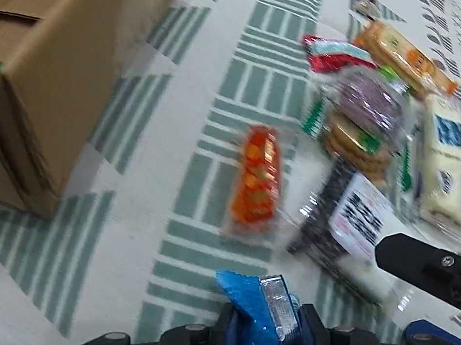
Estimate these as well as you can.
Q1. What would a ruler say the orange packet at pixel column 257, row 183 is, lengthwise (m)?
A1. About 0.054 metres.

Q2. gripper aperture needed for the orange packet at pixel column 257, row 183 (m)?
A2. About 0.021 metres.

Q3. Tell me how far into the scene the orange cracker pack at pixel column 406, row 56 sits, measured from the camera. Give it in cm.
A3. About 27.0 centimetres.

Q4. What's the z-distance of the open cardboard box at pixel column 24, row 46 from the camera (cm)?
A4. About 6.9 centimetres.

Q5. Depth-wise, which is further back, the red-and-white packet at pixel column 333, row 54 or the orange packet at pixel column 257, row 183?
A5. The red-and-white packet.

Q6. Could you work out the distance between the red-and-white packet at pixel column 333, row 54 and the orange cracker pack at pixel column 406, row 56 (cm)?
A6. About 7.6 centimetres.

